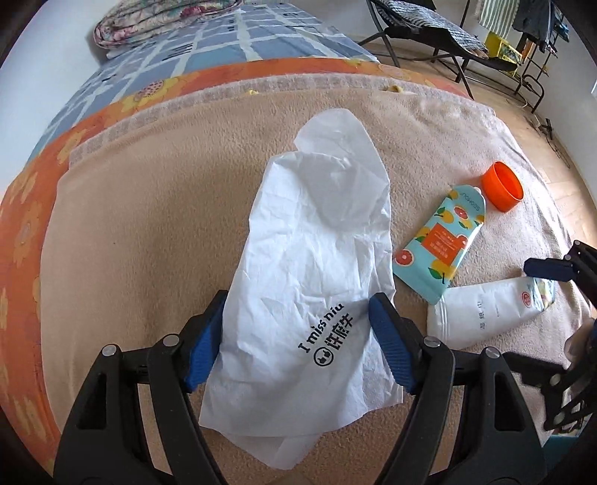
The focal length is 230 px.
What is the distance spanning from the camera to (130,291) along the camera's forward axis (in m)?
0.112

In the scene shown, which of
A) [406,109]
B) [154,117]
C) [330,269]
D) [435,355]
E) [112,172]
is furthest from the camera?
[406,109]

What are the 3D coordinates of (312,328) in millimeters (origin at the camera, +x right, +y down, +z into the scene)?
(6, 41, 96)

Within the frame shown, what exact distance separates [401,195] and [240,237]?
11.1cm

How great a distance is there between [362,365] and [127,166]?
0.224 meters

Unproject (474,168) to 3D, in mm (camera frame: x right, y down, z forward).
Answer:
(172, -66, 171)

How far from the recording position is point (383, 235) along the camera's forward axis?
11.8 cm

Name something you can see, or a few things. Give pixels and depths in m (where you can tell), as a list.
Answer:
- beige blanket (149, 223): 0.131 m
- blue checked sheet (223, 40)
- crumpled white plastic bag (309, 261): 0.103 m
- orange flowered cover (22, 223)

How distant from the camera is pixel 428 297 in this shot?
111 millimetres

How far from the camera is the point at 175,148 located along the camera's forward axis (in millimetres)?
159

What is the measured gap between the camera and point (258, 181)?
0.481 feet

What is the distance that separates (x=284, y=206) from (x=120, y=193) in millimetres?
144

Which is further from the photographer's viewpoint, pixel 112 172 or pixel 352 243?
pixel 112 172

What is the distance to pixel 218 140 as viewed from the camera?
0.533 feet

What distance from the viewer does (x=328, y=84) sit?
206 millimetres

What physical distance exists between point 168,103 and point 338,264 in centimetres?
23.2

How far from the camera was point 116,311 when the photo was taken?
10.5 centimetres

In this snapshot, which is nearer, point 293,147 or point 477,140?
point 293,147
